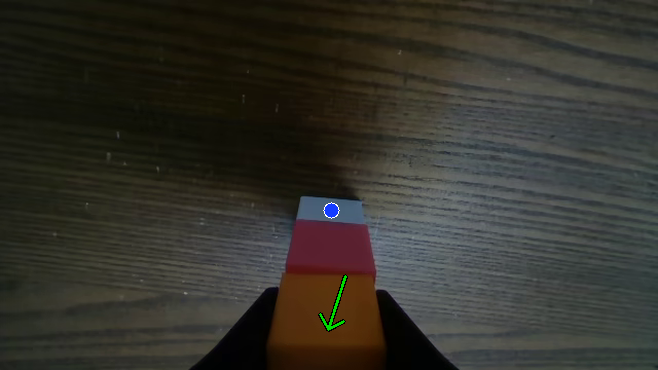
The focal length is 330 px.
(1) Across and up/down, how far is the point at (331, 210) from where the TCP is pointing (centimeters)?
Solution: 0.1 centimetres to the right / 0.8 centimetres up
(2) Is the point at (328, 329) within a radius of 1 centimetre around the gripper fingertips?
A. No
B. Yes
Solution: A
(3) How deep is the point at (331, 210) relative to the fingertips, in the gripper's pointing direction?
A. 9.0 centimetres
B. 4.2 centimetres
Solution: B
